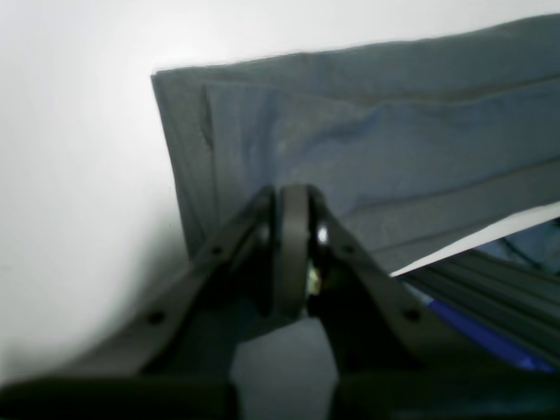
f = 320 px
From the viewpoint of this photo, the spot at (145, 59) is 13.3 centimetres away.
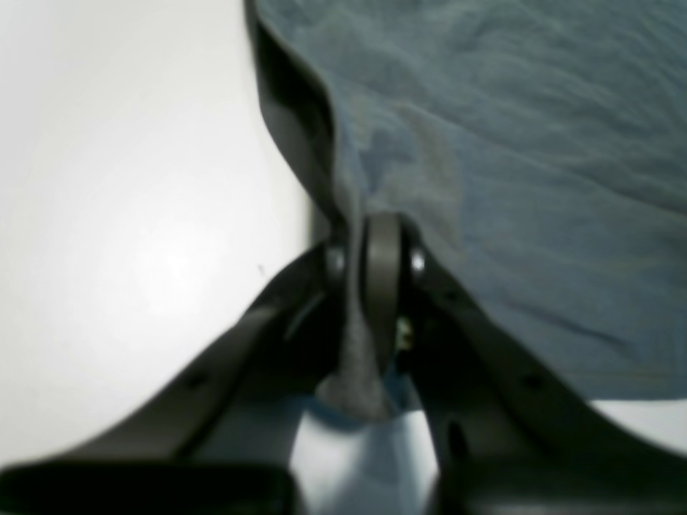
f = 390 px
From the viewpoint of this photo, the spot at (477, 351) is 6.7 centimetres away.
